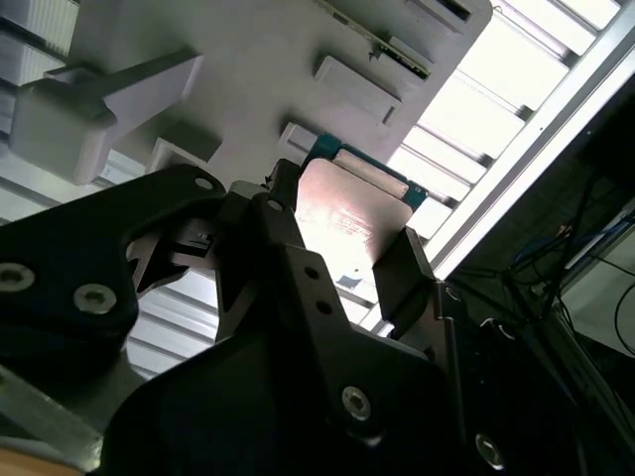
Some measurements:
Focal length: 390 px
more remote of the spot at (305, 268) and the spot at (364, 159)	spot at (364, 159)
true distance the cpu seen at (348, 221) to the spot at (97, 31) (cm)	21.5
the spot at (612, 344) camera depth (cm)	134.1
the cpu seen at (348, 221) distance from viewpoint (cm)	15.1
closest between the spot at (548, 215) and the spot at (478, 127)	spot at (478, 127)
the spot at (542, 160) range from camera (cm)	28.2
the spot at (97, 31) depth value (cm)	24.4
